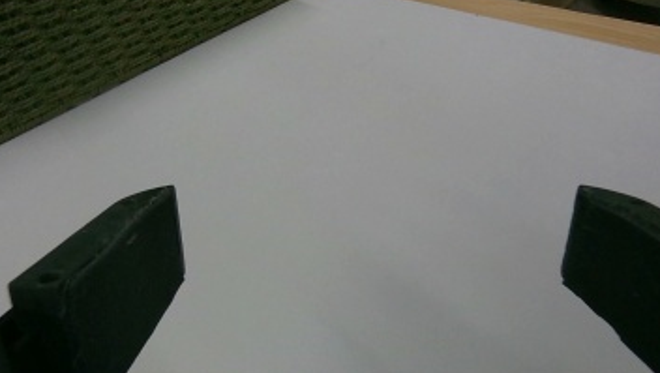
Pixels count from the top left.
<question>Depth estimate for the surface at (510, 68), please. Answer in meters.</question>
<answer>0.334 m.</answer>
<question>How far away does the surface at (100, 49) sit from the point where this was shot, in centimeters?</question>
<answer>37.9 cm.</answer>
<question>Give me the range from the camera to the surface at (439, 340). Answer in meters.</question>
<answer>0.189 m.</answer>
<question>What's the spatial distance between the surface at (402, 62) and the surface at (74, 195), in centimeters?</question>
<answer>28.5 cm.</answer>
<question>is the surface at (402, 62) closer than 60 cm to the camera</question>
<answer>Yes.</answer>
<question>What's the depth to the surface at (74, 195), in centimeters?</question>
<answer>29.8 cm.</answer>
